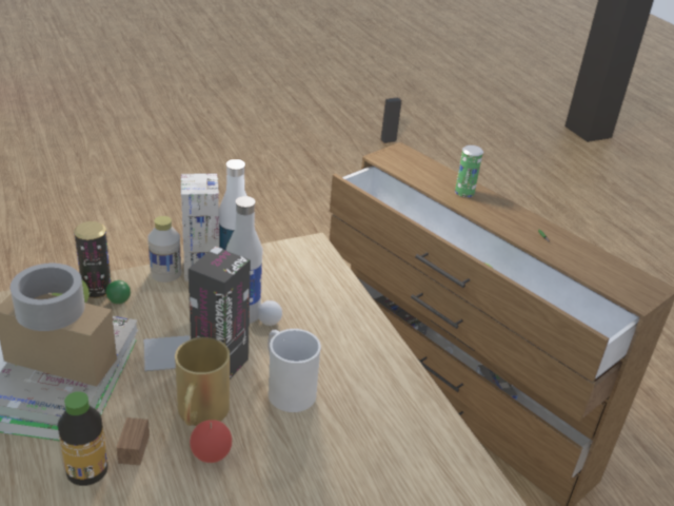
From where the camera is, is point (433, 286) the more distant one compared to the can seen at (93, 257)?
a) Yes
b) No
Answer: a
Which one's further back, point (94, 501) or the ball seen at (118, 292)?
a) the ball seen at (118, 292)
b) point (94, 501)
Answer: a
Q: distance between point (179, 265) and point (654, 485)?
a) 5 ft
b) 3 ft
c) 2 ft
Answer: a
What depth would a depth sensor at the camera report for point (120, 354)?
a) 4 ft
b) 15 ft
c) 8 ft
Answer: a
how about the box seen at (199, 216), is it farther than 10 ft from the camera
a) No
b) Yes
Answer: a
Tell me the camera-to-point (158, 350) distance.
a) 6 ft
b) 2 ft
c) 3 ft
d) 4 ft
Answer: d
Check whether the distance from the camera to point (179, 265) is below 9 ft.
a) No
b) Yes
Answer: b
